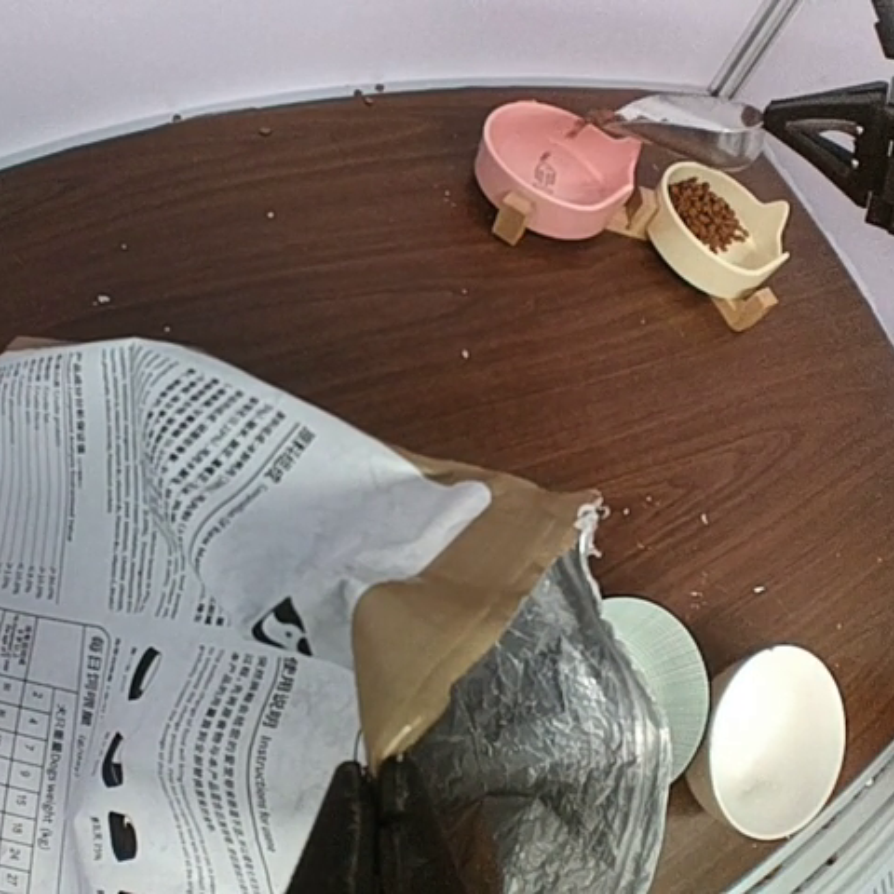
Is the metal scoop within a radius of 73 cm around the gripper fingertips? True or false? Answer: True
